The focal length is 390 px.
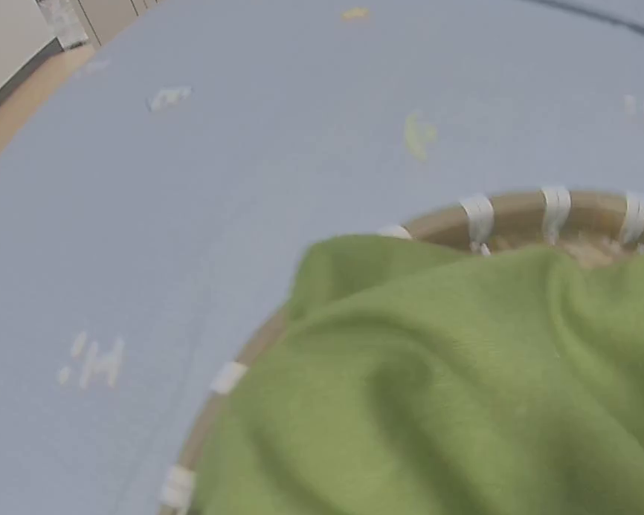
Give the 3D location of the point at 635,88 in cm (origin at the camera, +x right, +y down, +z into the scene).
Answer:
(24.8, -16.9, 26.0)

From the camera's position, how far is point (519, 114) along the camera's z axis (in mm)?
250

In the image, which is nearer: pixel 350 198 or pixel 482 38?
pixel 350 198

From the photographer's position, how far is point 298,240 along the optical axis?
0.717ft

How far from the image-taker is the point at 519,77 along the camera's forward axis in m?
0.28

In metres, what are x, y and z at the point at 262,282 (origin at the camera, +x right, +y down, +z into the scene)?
(-0.031, 0.012, 0.208)

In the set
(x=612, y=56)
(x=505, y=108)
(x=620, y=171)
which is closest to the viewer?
(x=620, y=171)

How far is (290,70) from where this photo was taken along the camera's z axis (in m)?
0.34

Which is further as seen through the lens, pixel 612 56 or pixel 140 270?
pixel 612 56

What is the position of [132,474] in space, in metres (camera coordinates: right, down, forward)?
(-0.098, 0.094, 0.166)

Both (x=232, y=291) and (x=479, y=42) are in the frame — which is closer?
(x=232, y=291)

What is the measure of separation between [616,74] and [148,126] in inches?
15.78

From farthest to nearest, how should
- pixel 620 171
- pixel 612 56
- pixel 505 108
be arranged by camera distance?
pixel 612 56
pixel 505 108
pixel 620 171

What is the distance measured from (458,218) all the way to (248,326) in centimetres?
12.0

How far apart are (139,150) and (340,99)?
6.35 inches

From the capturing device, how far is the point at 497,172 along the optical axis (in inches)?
8.59

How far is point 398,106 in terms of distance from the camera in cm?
27.5

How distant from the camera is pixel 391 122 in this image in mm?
264

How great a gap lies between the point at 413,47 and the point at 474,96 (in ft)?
0.31

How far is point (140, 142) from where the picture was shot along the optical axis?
32.9 centimetres

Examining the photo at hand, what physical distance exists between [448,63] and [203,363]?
285 millimetres

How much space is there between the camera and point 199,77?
1.228 feet

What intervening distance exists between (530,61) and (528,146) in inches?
4.98
